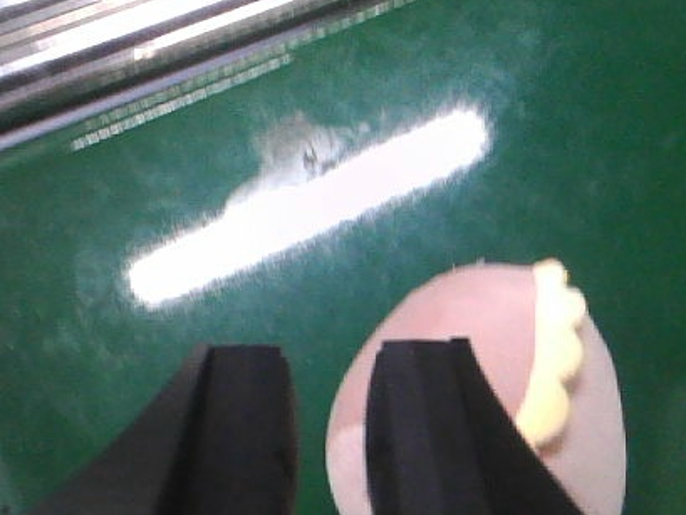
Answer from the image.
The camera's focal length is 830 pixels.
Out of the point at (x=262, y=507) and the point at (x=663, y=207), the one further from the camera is the point at (x=663, y=207).
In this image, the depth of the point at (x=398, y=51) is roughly 35 cm.
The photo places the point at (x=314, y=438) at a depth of 28 cm.
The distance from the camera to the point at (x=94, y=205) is 32 cm.
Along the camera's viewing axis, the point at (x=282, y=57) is 35 cm out.
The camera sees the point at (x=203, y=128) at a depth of 33 cm.
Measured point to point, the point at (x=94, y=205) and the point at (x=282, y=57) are 10 cm apart.
